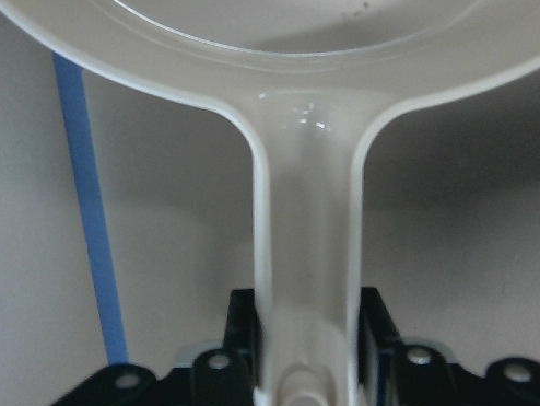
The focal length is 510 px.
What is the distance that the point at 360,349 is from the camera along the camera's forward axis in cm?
14.2

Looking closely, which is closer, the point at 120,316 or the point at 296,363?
the point at 296,363

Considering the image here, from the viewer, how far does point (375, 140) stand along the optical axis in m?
0.208

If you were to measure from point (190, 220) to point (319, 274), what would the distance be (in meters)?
0.084

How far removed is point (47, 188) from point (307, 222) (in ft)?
0.397

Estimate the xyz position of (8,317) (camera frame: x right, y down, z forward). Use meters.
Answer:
(-0.117, 0.051, 0.230)

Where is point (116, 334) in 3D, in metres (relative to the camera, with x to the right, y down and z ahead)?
(-0.070, 0.060, 0.234)

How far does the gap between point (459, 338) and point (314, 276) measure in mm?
124

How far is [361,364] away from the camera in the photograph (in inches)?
5.60

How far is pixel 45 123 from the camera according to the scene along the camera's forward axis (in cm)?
20.3

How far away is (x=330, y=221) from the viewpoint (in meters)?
0.147

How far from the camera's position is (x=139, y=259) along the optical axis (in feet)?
0.730

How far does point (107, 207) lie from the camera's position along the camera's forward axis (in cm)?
21.4

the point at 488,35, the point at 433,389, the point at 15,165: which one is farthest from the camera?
the point at 15,165

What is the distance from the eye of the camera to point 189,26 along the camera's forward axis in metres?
0.185

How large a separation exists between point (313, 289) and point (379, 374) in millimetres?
35

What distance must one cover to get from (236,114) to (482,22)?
9.4 centimetres

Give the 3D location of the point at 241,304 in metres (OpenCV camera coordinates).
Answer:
(-0.008, 0.028, 0.144)

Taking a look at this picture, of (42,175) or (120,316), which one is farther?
(120,316)

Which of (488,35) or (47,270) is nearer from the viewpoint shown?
(488,35)

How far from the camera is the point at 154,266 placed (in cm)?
22.4

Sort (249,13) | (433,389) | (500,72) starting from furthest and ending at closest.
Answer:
(249,13) > (500,72) > (433,389)

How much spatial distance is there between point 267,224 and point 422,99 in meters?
0.056
